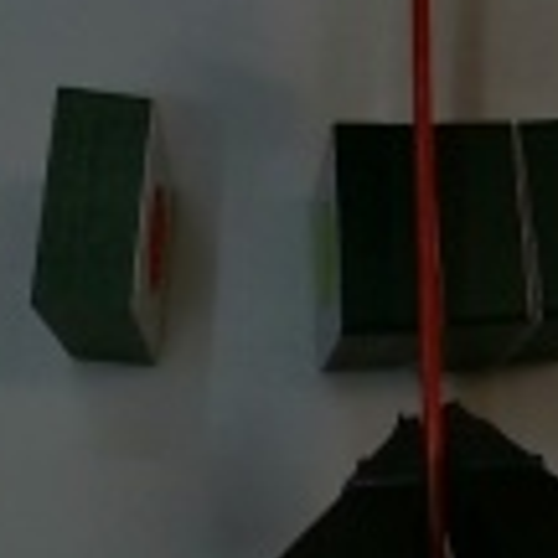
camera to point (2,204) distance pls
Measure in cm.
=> approximately 20.2 cm
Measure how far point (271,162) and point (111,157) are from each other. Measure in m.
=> approximately 0.050 m
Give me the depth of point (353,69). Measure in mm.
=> approximately 210 mm
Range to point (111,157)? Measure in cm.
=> approximately 16.5 cm
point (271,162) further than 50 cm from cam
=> nope
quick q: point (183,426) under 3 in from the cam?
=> nope
